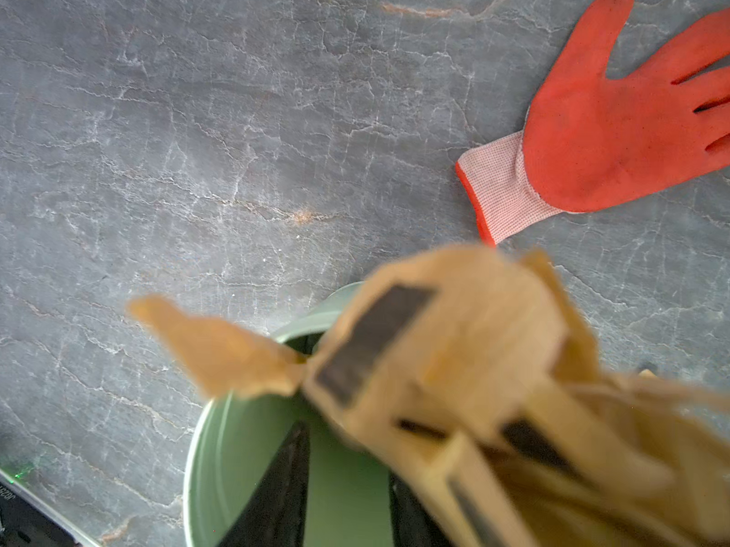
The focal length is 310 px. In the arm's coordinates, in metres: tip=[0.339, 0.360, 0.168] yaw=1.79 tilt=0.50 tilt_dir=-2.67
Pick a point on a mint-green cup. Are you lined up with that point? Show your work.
Mint-green cup: at (213, 479)
Going straight down, the gripper lands at: (371, 337)
Gap right in the picture ≈ -0.048 m
Gap up in the picture ≈ -0.020 m
Picture right, in the arm's axes = (cos(yaw), sin(yaw)) = (cos(1.79), sin(1.79)) = (-0.217, 0.976)
Picture up, in the arm's axes = (-sin(yaw), cos(yaw)) = (-0.976, -0.217)
Move = gap right * picture right + gap up * picture up = -0.048 * (-0.217, 0.976) + (-0.020) * (-0.976, -0.217) = (0.030, -0.043) m
Target = tip + move = (0.339, 0.360) + (0.030, -0.043) = (0.369, 0.317) m
Distance to move = sqrt(0.030^2 + (-0.043)^2) = 0.052 m
Lined up (within 0.02 m)? 0.052 >= 0.02, so no
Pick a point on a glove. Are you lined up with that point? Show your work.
Glove: at (612, 141)
Going straight down, the gripper lands at: (371, 337)
Gap right in the picture ≈ 0.164 m
Gap up in the picture ≈ 0.135 m
Picture right, in the arm's axes = (cos(yaw), sin(yaw)) = (cos(1.79), sin(1.79)) = (-0.217, 0.976)
Picture up, in the arm's axes = (-sin(yaw), cos(yaw)) = (-0.976, -0.217)
Move = gap right * picture right + gap up * picture up = 0.164 * (-0.217, 0.976) + 0.135 * (-0.976, -0.217) = (-0.167, 0.131) m
Target = tip + move = (0.339, 0.360) + (-0.167, 0.131) = (0.172, 0.491) m
Distance to move = sqrt((-0.167)^2 + 0.131^2) = 0.212 m
Lined up (within 0.02 m)? 0.212 >= 0.02, so no
